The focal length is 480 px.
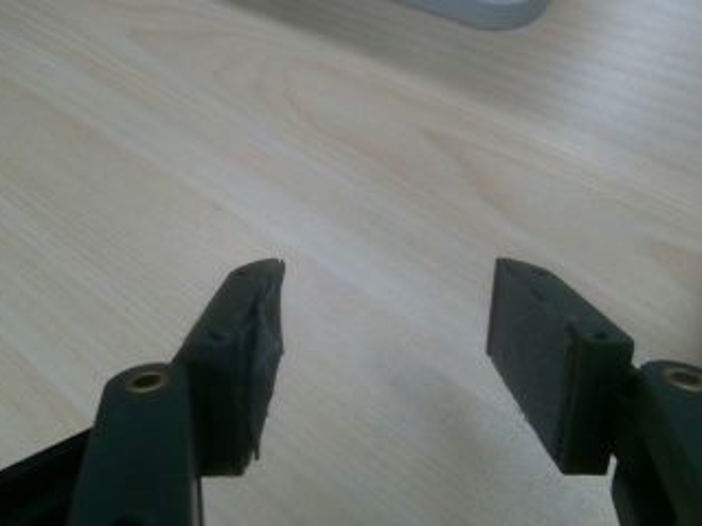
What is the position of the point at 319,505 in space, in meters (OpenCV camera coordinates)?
(-0.009, 0.066, 0.129)

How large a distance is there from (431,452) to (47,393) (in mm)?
120

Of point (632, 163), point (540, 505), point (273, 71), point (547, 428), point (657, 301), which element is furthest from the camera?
point (273, 71)

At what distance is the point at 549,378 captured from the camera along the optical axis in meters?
0.08

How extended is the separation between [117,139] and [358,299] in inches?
4.95

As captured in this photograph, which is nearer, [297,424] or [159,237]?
[297,424]

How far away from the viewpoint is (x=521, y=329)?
89mm

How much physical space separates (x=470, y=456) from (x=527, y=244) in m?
0.07

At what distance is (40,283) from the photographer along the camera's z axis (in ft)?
0.55

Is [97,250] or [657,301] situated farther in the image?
[97,250]

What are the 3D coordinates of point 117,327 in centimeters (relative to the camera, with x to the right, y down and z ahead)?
(-7.8, 2.2, 15.8)

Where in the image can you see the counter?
(207, 141)

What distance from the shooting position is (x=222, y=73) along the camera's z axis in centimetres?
21.1

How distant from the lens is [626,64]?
19.2 centimetres

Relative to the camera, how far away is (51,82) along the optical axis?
0.711 ft

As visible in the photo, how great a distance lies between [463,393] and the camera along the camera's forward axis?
140 mm

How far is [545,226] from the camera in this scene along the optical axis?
16.3 centimetres

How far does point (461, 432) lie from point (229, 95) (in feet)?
0.53
